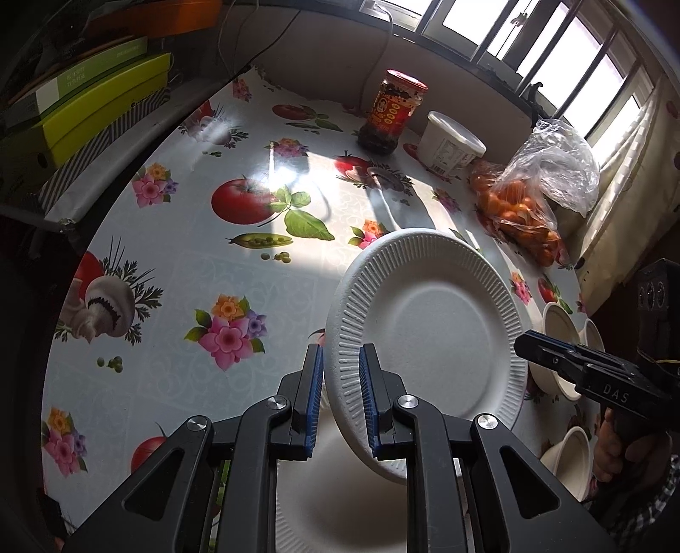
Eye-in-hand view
depth to the point at (245, 420) (m): 0.069
distance between the point at (341, 105) and the point at (528, 112) (m): 0.478
straight-line distance the point at (444, 151) to the point at (162, 188) (m): 0.412
closer: the point at (341, 105) or the point at (162, 188): point at (162, 188)
larger camera distance the point at (213, 346) or the point at (528, 112): point at (528, 112)
the point at (444, 151) depth value (m): 0.370
